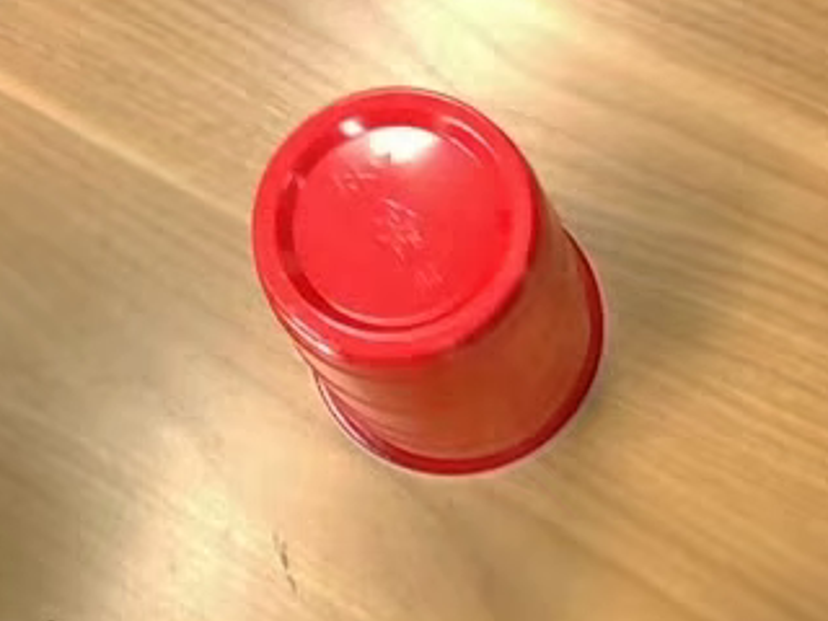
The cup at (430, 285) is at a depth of 8 inches.
